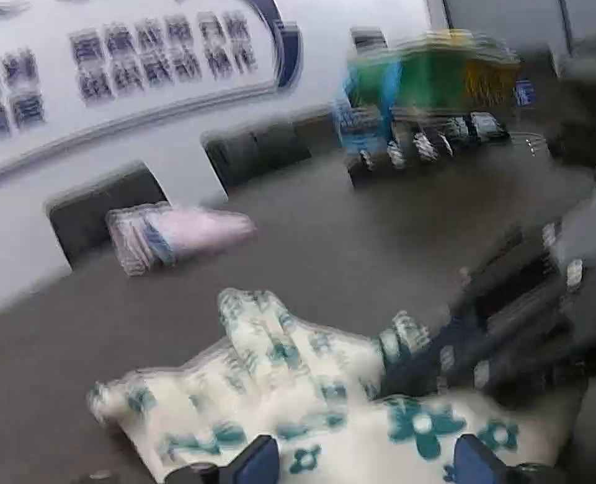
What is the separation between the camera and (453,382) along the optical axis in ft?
0.567

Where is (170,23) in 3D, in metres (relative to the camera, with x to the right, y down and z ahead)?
(-0.922, -1.557, 2.900)

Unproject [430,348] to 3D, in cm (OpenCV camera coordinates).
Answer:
(6.0, 4.8, 19.9)

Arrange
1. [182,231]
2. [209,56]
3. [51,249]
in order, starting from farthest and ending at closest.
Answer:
[209,56] → [51,249] → [182,231]

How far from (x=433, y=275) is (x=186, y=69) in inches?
119.64

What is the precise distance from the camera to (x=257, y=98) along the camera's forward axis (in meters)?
3.445

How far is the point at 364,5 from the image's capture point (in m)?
4.145

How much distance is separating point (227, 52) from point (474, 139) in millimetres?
2614

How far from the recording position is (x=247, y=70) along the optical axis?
11.003ft

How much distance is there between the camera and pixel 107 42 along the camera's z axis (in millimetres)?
2615

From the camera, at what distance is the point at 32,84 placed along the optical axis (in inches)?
91.23

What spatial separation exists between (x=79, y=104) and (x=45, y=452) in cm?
273.0

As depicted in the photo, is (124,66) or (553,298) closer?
(553,298)

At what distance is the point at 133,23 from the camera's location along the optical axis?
8.924 ft

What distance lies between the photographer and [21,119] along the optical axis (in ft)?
7.525

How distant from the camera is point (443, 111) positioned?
858mm

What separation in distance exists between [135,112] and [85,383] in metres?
2.743

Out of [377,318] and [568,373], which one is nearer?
[568,373]

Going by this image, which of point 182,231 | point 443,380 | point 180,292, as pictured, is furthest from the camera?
point 182,231

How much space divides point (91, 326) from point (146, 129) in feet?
8.442

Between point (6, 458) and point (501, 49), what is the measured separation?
105.0cm

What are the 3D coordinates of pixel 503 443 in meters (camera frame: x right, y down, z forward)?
(0.076, 0.073, 0.146)

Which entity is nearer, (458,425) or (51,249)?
(458,425)
